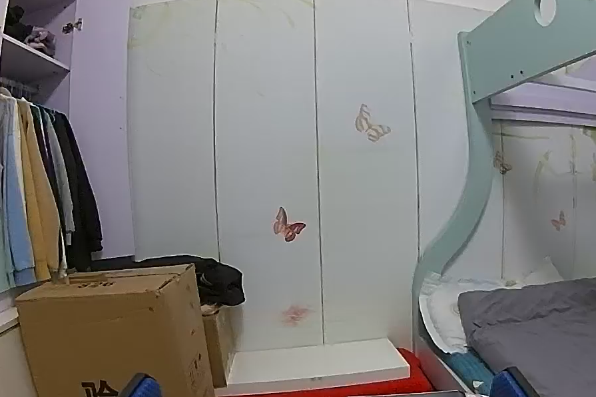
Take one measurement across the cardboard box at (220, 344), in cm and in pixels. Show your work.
Actual size ≈ 27.5 cm
Edge pixels: (216, 304), (225, 386)
Size in the image = √((225 - 216)² + (386 - 304)²) = 82 px
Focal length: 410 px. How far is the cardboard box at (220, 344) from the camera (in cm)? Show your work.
Distance from the camera = focal length × actual size / size in the image = 410 × 27.5 / 82 = 137.5 cm
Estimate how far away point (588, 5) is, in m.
0.73
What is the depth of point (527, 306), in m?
1.35
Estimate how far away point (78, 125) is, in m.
1.32
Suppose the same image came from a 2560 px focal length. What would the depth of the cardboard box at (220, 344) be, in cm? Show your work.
Distance from the camera = focal length × actual size / size in the image = 2560 × 27.5 / 82 = 858.5 cm
